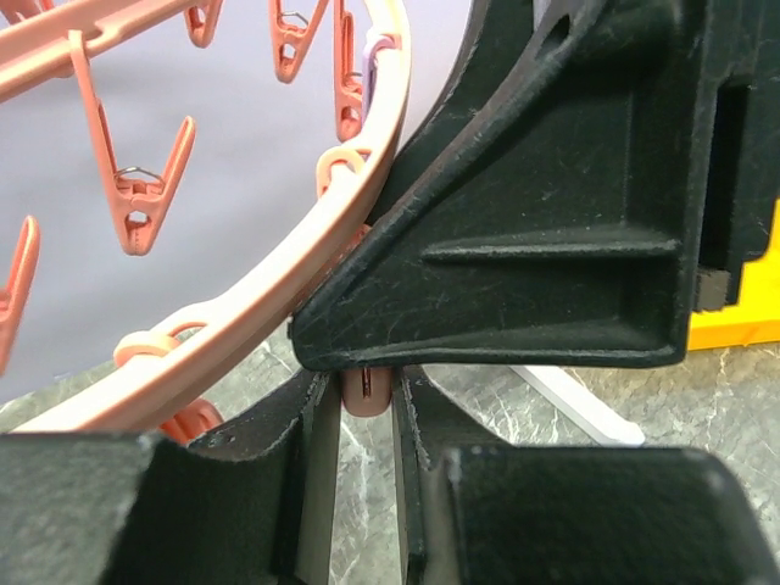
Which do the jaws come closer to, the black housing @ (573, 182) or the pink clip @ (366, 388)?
The pink clip.
